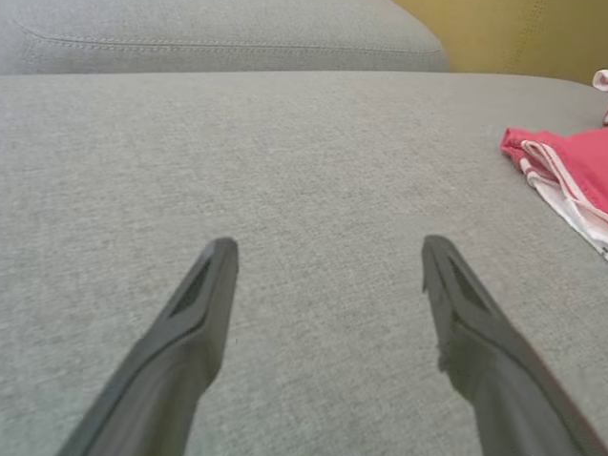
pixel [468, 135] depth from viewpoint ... 12in
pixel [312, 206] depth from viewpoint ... 8in
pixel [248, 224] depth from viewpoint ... 7in
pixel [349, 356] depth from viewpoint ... 6in
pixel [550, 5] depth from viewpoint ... 23in
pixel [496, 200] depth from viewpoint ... 9in
